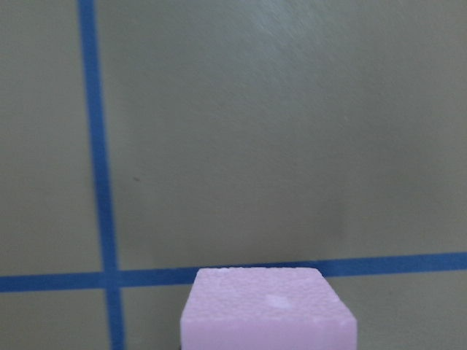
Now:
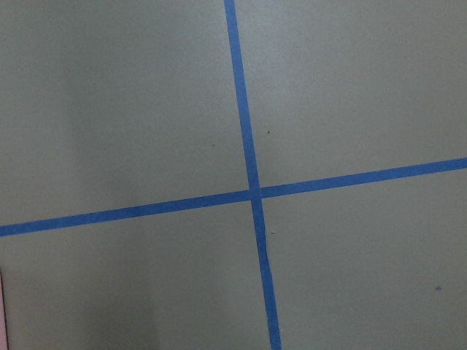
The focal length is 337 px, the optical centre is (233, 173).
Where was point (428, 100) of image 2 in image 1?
[405, 138]
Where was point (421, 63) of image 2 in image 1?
[401, 66]
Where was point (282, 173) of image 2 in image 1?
[127, 247]
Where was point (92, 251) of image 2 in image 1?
out of view
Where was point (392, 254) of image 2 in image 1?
out of view
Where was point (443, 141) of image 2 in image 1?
[420, 214]
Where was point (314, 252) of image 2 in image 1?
out of view
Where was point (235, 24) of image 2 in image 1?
out of view
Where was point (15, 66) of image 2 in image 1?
out of view
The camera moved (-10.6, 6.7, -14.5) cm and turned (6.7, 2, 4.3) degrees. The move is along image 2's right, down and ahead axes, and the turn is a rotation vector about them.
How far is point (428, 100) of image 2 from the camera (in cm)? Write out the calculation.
Same point in image 1: (405, 138)
Lens distortion: small
Corrected for the turn = (405, 138) rotated by (-6.7, -2, -4.3) degrees = (388, 166)
Shift in y = 166 - 100 = 66 px
Pixels from centre = 166 - 173 = -7 px
Depth = (focal length * move down - pixels from centre * move ahead) / shift = (337 * 6.7 - (-7) * (-14.5)) / 66 = (2257.9 - 101.5) / 66 = 2156.4 / 66 = 32.7 cm
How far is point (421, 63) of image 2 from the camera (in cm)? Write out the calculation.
Same point in image 1: (401, 66)
Lens distortion: small
Corrected for the turn = (401, 66) rotated by (-6.7, -2, -4.3) degrees = (375, 98)
Shift in x = 375 - 421 = -46 px
Pixels from centre = 375 - 233 = 142 px
Depth = (focal length * move right - pixels from centre * move ahead) / shift = (337 * (-10.6) - 142 * (-14.5)) / (-46) = (-3572.2 - (-2059)) / (-46) = -1513.2 / (-46) = 32.9 cm
